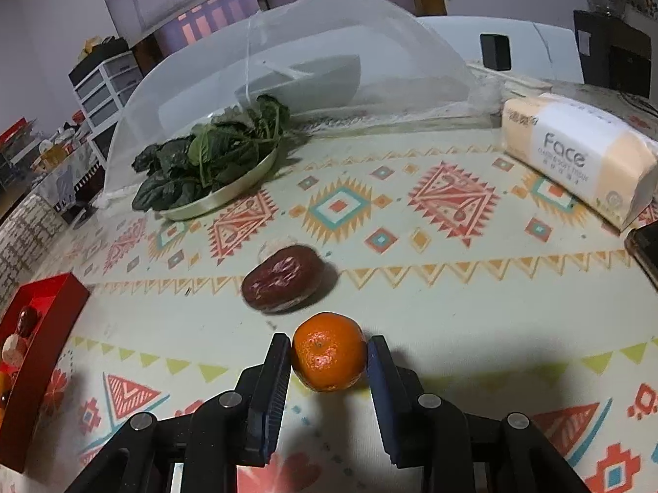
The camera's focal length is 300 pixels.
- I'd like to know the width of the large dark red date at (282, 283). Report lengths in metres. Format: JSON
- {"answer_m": 0.03}
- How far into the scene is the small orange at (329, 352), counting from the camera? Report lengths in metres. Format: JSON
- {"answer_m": 0.11}
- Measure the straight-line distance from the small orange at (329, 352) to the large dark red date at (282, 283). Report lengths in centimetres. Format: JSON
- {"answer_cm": 6}
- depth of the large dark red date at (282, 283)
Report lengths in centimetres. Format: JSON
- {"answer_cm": 16}
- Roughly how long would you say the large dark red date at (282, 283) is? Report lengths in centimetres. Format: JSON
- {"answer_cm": 5}
